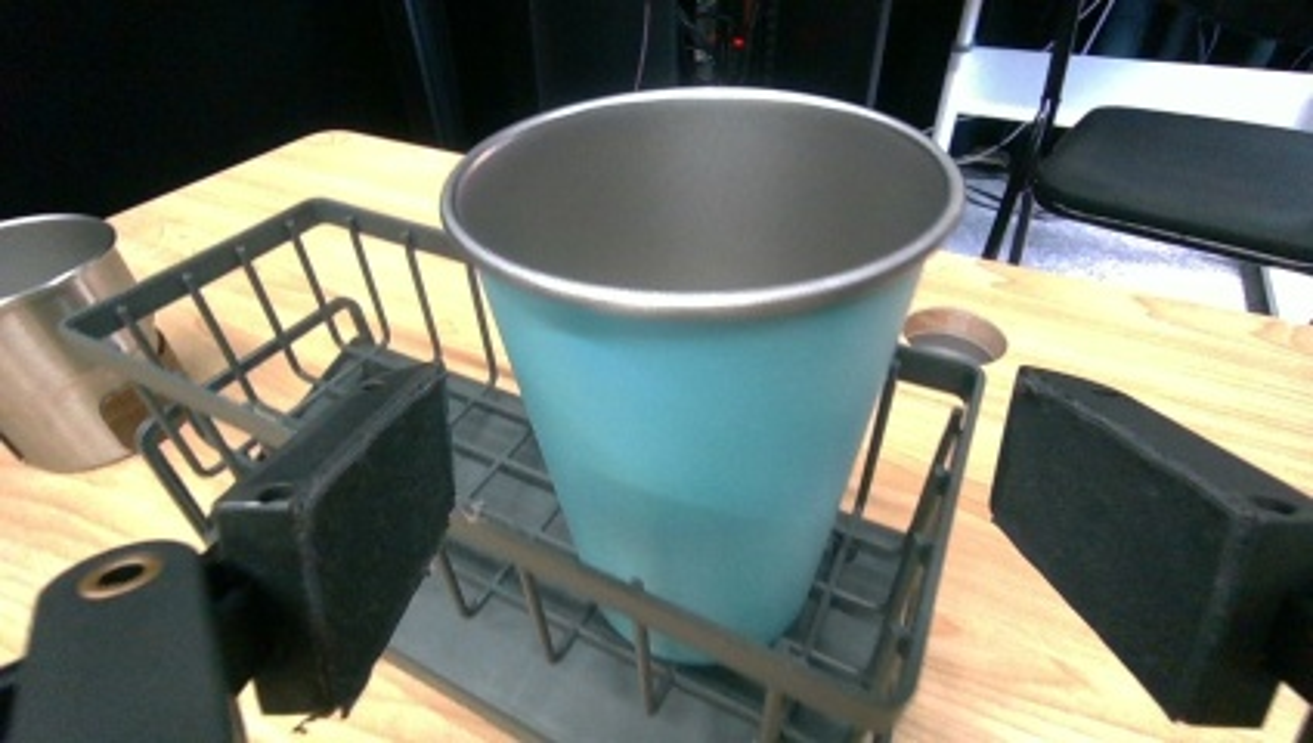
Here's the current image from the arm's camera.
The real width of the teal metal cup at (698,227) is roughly 0.07 meters.
